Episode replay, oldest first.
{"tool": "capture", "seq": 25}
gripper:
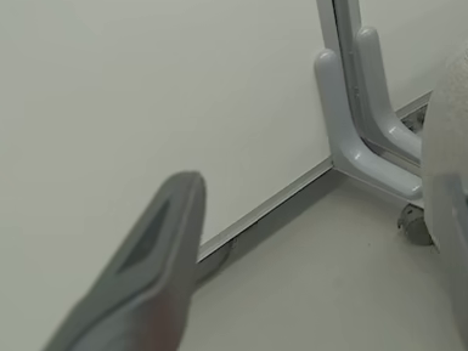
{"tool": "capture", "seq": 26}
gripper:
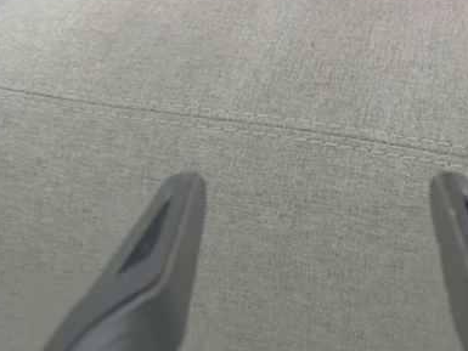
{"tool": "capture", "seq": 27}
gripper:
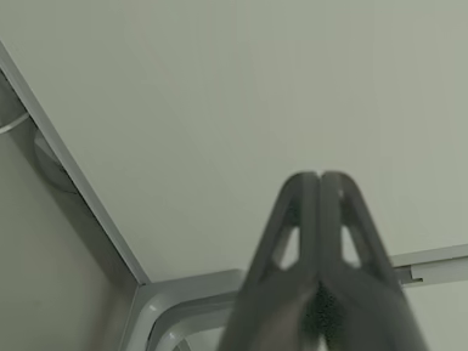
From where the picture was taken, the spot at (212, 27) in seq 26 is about 0.303 m away.
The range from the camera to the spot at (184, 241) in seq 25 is 0.094 m.
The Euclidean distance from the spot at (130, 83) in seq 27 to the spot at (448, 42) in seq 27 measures 0.387 m.
